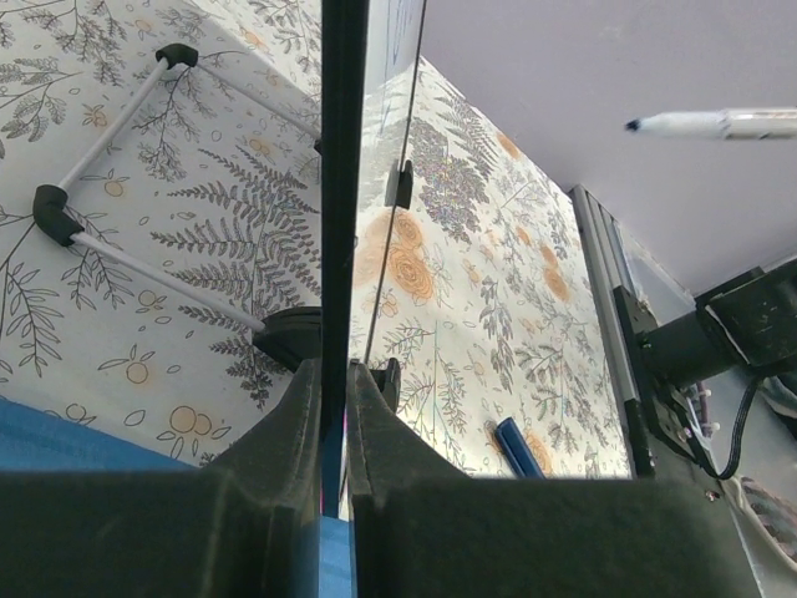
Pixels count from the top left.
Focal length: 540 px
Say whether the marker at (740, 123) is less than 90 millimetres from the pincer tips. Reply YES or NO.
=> NO.
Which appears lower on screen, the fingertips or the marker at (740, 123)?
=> The fingertips.
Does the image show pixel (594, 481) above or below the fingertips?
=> Below.
